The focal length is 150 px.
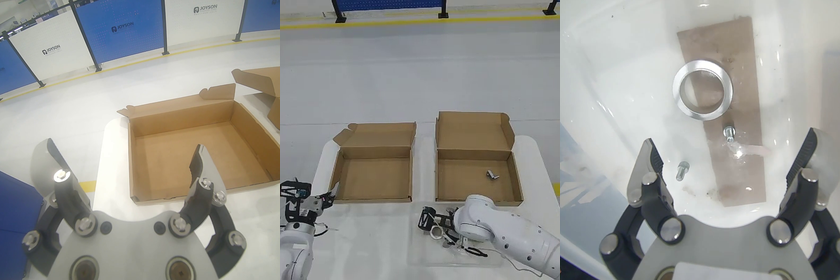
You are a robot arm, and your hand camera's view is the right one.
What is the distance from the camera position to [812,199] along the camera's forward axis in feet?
0.211

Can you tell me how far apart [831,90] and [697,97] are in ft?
0.421

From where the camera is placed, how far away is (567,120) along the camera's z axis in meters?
0.166

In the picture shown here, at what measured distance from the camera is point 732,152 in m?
0.169

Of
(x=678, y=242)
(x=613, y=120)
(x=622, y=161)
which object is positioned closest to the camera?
(x=678, y=242)

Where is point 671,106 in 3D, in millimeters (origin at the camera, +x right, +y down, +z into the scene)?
(-26, -33, 148)

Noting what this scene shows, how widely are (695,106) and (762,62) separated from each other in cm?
7.2

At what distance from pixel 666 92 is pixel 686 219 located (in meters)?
0.111

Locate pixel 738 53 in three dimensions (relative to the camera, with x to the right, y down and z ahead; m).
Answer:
(0.033, -0.074, 0.115)

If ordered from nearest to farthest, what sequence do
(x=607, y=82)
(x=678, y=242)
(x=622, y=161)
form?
1. (x=678, y=242)
2. (x=607, y=82)
3. (x=622, y=161)

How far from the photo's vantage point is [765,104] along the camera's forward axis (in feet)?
0.443

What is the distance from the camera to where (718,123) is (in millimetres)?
152

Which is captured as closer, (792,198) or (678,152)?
(792,198)

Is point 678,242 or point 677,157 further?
point 677,157

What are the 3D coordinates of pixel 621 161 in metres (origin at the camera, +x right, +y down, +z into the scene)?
(-0.091, 0.024, 0.190)

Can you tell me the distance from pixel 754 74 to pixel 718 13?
56mm

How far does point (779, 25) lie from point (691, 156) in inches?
5.95

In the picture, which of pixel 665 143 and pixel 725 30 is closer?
pixel 725 30

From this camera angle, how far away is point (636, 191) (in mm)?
90

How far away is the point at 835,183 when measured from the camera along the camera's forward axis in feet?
0.236

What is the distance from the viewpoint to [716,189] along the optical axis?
0.202 metres

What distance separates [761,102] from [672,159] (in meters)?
0.119

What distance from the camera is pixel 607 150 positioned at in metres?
0.182
